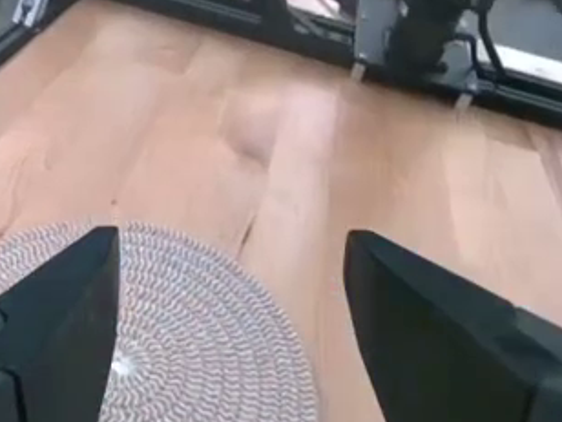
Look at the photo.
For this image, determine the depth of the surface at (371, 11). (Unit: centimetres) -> 66.0
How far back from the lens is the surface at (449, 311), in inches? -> 3.1
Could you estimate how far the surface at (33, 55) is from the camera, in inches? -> 19.1
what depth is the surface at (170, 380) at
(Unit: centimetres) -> 28.8
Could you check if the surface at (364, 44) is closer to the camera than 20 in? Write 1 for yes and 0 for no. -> 0
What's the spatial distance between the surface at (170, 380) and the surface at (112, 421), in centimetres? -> 3.5
